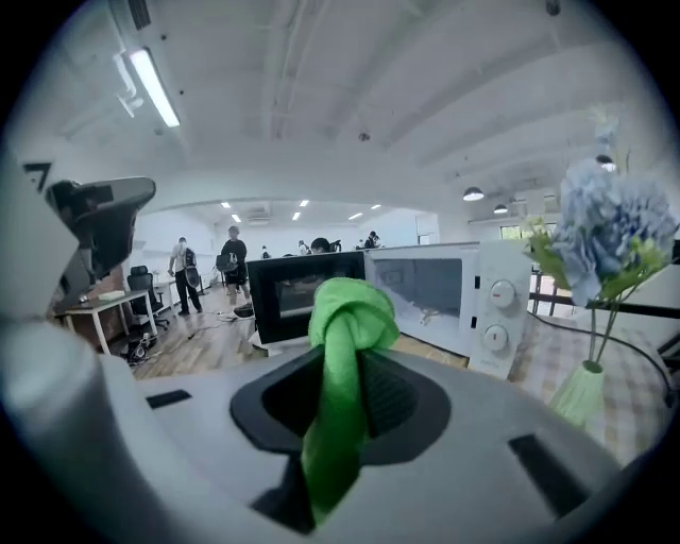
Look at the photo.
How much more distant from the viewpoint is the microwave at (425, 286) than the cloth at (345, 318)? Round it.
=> About 49 cm.
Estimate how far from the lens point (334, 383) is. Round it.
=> About 8 cm.
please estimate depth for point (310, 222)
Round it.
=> About 536 cm.
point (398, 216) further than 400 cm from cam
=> Yes.
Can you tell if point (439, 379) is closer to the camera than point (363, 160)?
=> Yes.
